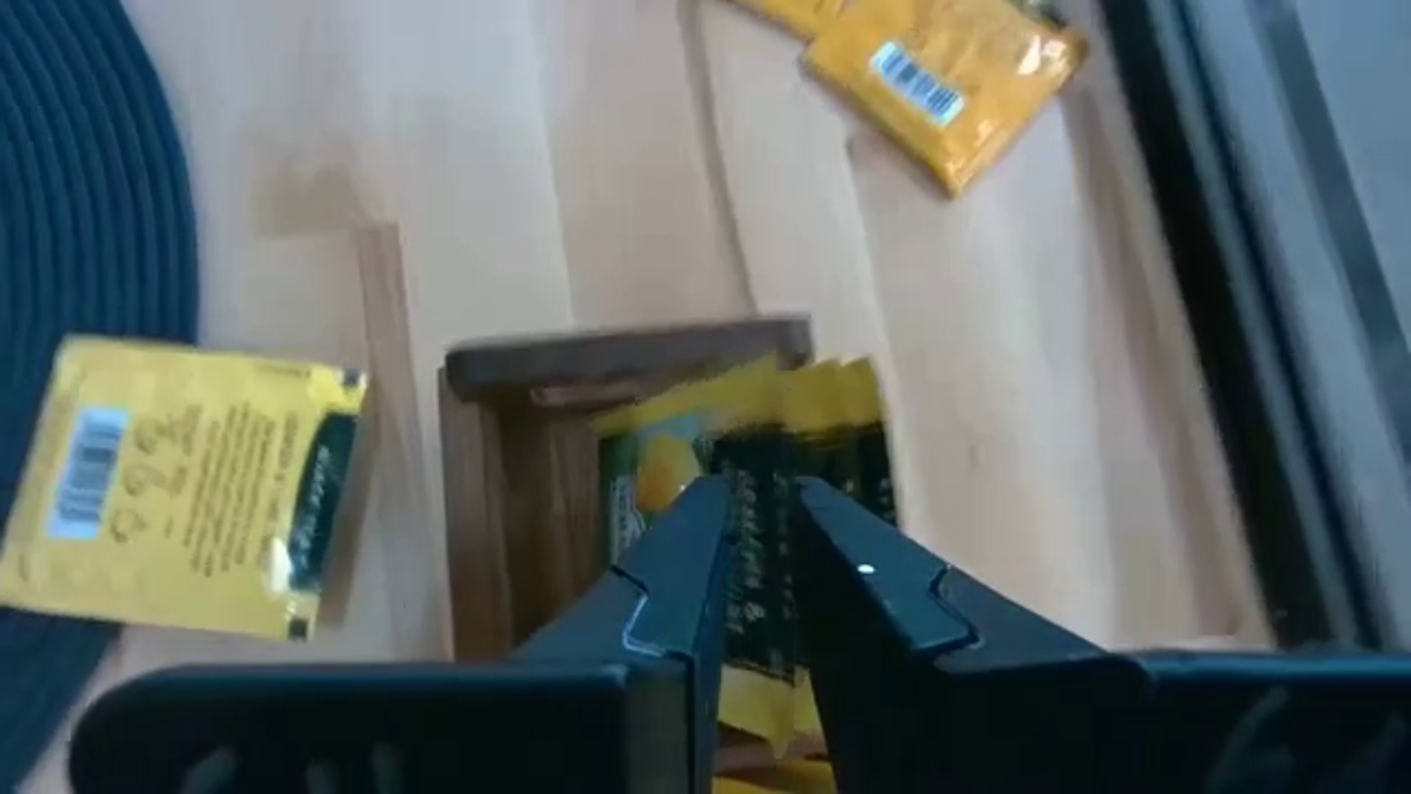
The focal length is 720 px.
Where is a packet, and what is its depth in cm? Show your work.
Position in the image: (173, 514)
Endpoints: (163, 626), (200, 350)
Apparent size = sqrt((200 - 163)**2 + (626 - 350)**2) = 278 px
Actual size ~ 6.5 cm
Distance = focal length * actual size / apparent size = 720 * 6.5 / 278 = 16.8 cm
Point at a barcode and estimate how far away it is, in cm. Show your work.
Position in the image: (918, 87)
Endpoints: (876, 51), (955, 115)
Apparent size = sqrt((955 - 876)**2 + (115 - 51)**2) = 102 px
Actual size ~ 3.1 cm
Distance = focal length * actual size / apparent size = 720 * 3.1 / 102 = 21.9 cm
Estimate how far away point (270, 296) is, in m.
0.189
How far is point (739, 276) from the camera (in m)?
0.205
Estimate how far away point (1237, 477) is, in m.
0.210
